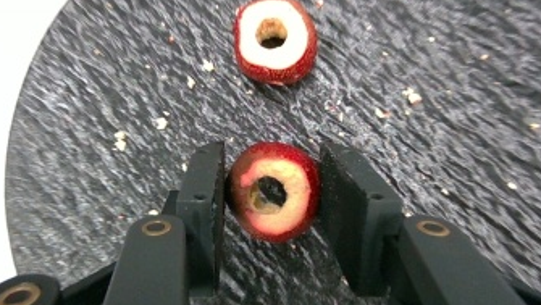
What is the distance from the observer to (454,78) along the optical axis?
125 millimetres

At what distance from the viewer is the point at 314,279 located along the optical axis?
126 mm

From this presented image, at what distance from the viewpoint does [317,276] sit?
0.413ft

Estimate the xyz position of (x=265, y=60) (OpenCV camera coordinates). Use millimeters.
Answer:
(-2, -31, 117)

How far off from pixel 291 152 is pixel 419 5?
0.259 feet

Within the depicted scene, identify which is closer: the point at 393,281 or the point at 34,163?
the point at 393,281

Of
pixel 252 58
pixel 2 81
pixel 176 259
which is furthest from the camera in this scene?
pixel 2 81

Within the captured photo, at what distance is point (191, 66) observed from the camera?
13.8 cm

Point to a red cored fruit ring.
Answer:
(288, 212)

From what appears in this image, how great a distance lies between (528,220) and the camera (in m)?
0.115

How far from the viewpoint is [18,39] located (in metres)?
0.160

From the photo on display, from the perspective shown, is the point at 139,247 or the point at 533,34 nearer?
the point at 139,247

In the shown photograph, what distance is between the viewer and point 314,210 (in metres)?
0.093

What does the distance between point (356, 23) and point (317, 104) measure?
33 millimetres

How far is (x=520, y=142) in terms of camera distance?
118mm

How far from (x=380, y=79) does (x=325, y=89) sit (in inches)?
0.77

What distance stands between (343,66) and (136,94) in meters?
0.082

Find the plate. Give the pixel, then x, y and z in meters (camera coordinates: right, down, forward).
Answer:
(100, 113), at (-0.069, -0.016, 0.137)

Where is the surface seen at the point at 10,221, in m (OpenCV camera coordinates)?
(-0.099, 0.027, 0.126)
